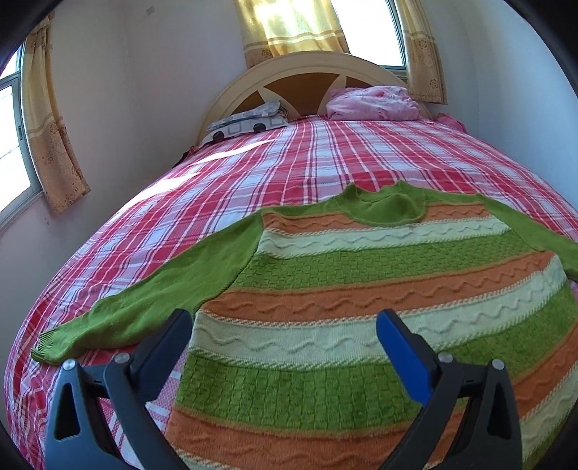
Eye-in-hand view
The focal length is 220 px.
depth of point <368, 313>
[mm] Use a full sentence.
From the lens, point <368, 313> is about 158 mm away.
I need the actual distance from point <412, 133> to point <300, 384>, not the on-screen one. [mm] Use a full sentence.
Point <412, 133> and point <300, 384> sit about 887 mm from each other.
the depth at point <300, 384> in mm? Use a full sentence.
Measured from the camera, point <300, 384> is 128 mm away.
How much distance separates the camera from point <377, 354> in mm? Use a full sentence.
Point <377, 354> appears at a camera distance of 128 mm.
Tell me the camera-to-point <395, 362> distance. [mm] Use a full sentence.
In camera coordinates, point <395, 362> has a depth of 80 mm.
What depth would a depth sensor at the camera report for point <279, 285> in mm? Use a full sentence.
Looking through the camera, point <279, 285> is about 206 mm away.
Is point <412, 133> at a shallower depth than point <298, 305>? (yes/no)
no
